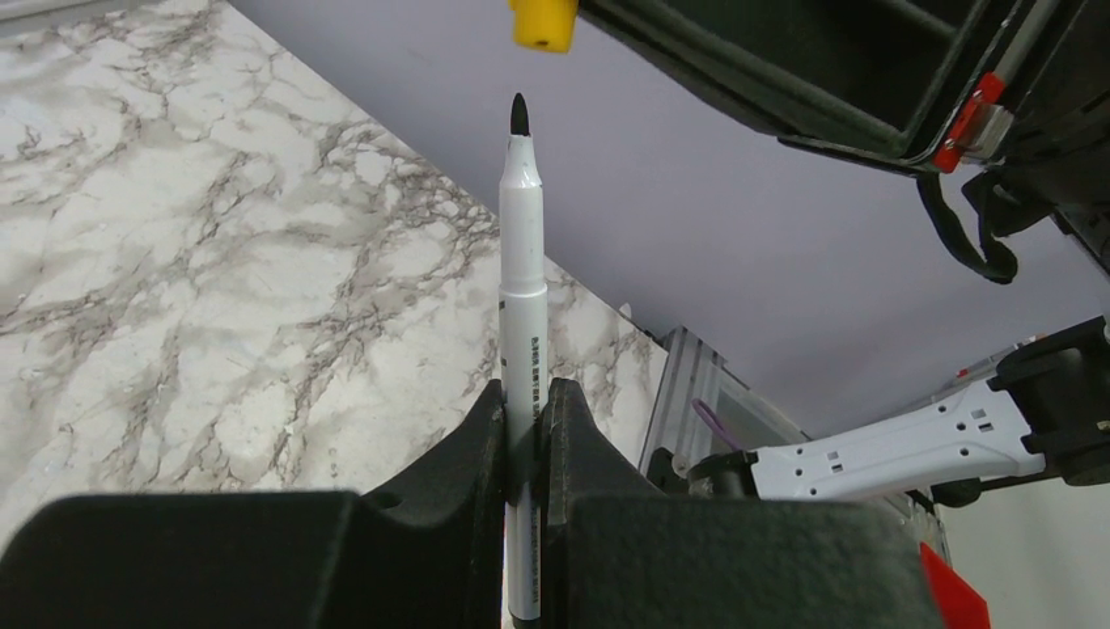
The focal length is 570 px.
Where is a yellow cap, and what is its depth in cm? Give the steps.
Pixel: (556, 32)
Opposite edges: (515, 26), (573, 26)
Apparent span = 573 - 515 = 58 px
Actual span ~ 1.1 cm
Depth = focal length * actual span / apparent span = 570 * 1.1 / 58 = 10.8 cm
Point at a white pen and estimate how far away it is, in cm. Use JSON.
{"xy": [521, 304], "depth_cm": 11.0}
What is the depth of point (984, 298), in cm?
64.8
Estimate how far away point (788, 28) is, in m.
0.110
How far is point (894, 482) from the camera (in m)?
0.428
